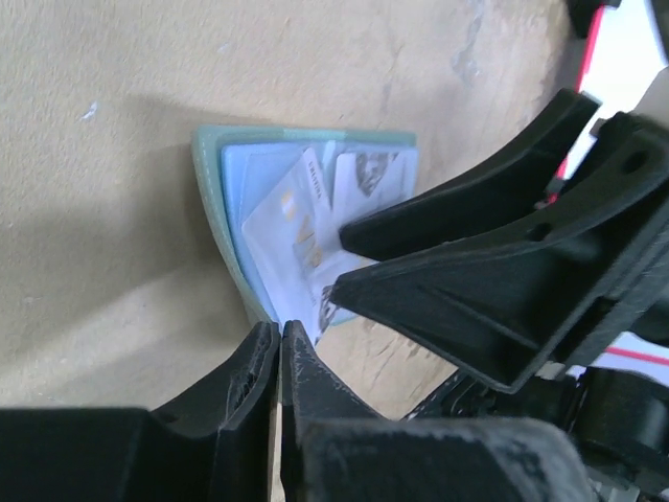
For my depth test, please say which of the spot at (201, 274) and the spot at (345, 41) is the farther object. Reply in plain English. the spot at (345, 41)
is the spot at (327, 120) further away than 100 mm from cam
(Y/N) Y
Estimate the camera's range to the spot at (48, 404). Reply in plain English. That's 144 mm.
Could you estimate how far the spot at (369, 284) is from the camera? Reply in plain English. It's 179 mm away.
